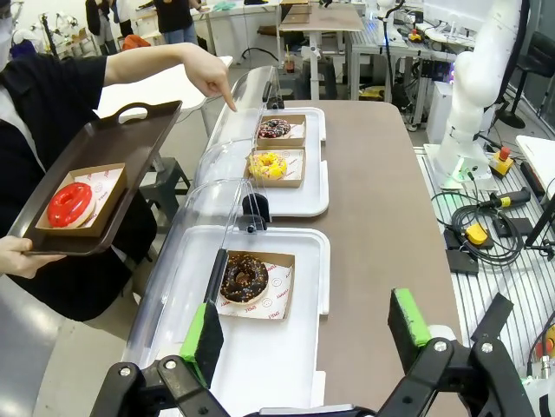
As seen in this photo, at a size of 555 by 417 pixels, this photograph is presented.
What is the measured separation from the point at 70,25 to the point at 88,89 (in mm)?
4377

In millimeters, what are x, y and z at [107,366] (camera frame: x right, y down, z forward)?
(-867, 792, 1321)

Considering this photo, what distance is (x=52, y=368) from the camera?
1.28 m

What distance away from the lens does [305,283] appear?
551mm

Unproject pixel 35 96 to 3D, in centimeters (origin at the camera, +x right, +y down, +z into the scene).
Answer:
(-44.9, -21.5, 43.3)

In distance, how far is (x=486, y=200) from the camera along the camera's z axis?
0.84 metres

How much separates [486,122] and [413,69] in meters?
0.72

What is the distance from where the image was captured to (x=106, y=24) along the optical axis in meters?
3.15

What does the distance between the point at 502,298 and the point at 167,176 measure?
159.5 cm

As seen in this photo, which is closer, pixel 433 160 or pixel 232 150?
pixel 232 150

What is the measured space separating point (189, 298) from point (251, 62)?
383.2 centimetres

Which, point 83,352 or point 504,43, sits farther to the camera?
point 83,352

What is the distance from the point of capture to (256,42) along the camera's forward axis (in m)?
3.64

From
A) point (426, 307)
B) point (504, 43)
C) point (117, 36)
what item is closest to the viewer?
point (426, 307)

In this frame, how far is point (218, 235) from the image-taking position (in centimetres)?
63.7

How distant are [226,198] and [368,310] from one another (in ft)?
1.12

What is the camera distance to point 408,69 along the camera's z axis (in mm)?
2222

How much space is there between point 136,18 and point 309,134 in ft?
12.46

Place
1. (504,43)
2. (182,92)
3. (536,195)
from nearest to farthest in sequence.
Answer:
(504,43) → (536,195) → (182,92)

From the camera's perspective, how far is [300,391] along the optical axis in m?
0.42

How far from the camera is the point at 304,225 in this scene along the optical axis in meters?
0.66

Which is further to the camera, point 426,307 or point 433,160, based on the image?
point 433,160

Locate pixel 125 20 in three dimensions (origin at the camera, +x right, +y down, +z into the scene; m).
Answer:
(-1.956, -2.479, 3.205)
